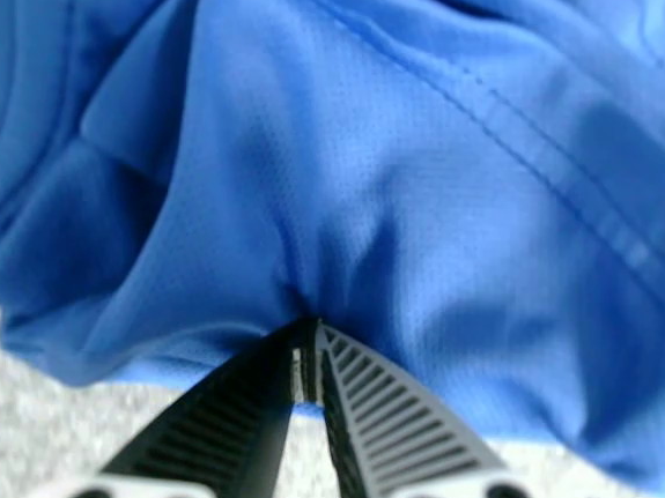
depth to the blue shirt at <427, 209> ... 11.2cm.
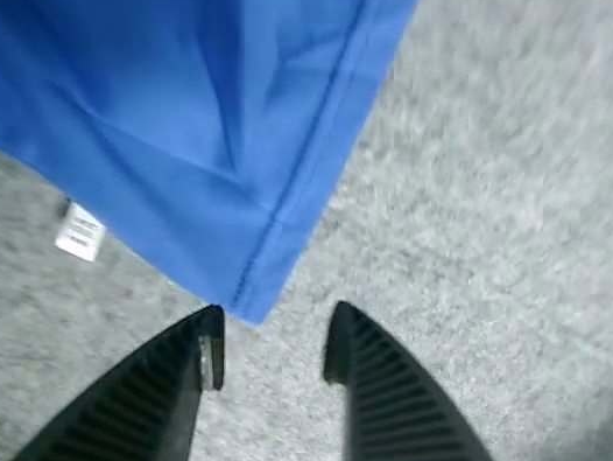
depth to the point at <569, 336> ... 23.5cm.
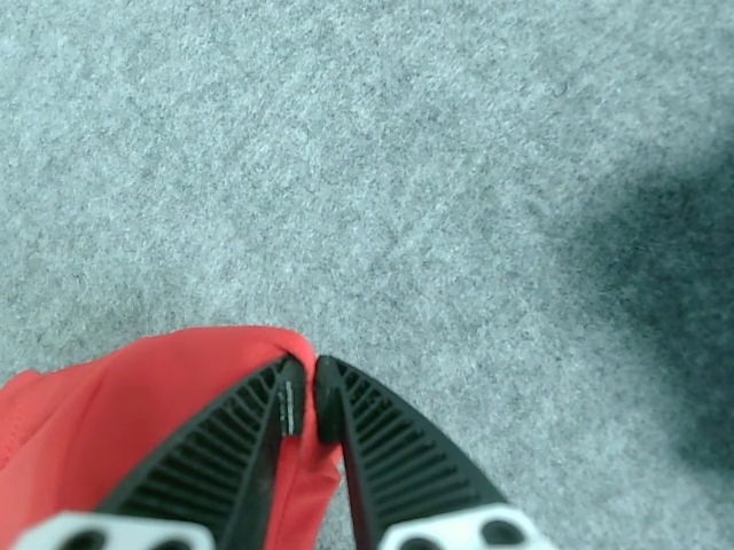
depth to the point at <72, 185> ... 22.3cm.
